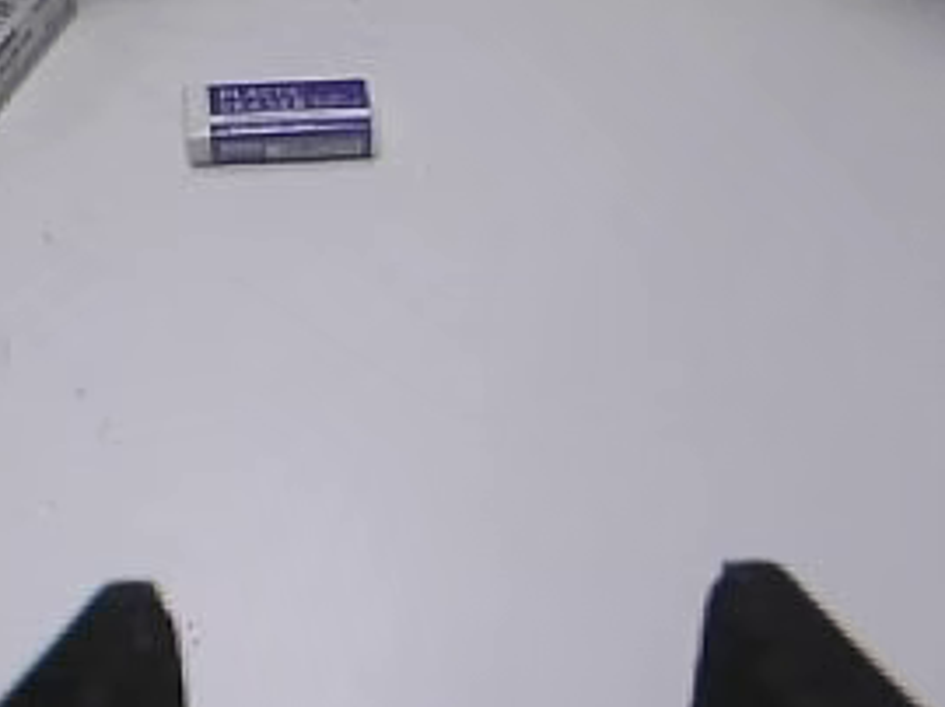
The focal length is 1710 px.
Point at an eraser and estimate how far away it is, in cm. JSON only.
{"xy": [285, 120], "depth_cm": 43.8}
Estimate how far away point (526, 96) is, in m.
0.463
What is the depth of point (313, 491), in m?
0.384
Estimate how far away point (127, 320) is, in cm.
40.9
